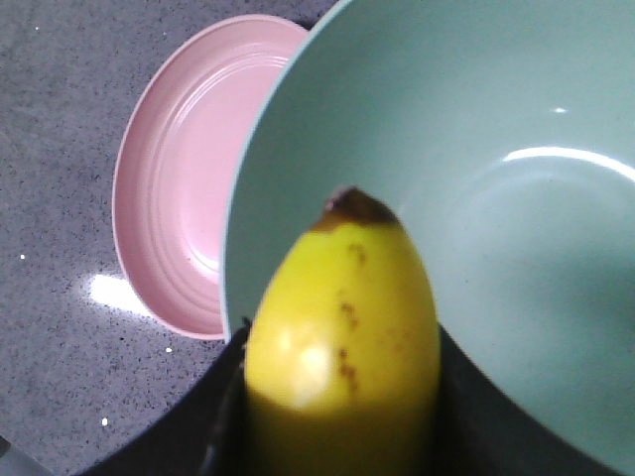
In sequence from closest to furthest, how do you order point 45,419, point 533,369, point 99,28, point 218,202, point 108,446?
point 533,369 < point 218,202 < point 108,446 < point 45,419 < point 99,28

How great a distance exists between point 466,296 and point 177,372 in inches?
8.07

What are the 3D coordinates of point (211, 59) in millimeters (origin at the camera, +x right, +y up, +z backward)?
(-74, 114, -331)

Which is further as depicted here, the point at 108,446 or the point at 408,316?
the point at 108,446

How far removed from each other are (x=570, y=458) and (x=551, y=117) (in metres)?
0.169

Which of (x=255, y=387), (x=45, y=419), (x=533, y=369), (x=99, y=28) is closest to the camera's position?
(x=255, y=387)

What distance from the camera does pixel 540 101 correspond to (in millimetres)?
200

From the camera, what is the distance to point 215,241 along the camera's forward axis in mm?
320

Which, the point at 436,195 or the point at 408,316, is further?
the point at 436,195

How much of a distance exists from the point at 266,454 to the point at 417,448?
0.029 m

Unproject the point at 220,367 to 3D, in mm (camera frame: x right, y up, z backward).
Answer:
(-19, -27, -93)

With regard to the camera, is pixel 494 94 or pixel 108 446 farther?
pixel 108 446

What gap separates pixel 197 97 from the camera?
34.7 cm

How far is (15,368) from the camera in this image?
1.436 ft

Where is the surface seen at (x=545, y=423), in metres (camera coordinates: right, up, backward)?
(0.087, -0.076, -0.191)

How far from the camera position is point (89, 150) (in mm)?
424

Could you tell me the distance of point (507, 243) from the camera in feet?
0.703

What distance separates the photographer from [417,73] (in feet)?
0.653

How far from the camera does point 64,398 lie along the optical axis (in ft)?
1.279

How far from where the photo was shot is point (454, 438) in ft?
0.230

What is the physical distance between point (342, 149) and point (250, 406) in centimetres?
15.0

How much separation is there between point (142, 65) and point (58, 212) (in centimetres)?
15.2
